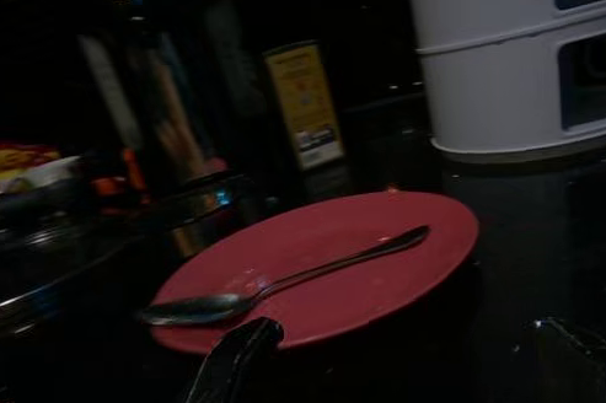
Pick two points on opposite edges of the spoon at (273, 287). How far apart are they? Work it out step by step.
True size: about 16.6 cm
Opposite edges: (149, 324), (415, 245)
Size in pixels = sqrt((415 - 149)^2 + (324 - 245)^2) = 277 px
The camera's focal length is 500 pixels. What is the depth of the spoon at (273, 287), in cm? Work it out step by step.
Distance from the camera = focal length * true size / size in pixels = 500 * 16.6 / 277 = 30.0 cm
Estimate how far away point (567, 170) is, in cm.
40.5
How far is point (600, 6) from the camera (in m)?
0.405
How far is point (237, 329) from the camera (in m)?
0.095
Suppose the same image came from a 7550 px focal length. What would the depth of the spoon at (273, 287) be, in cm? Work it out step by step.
Distance from the camera = focal length * true size / size in pixels = 7550 * 16.6 / 277 = 452.5 cm
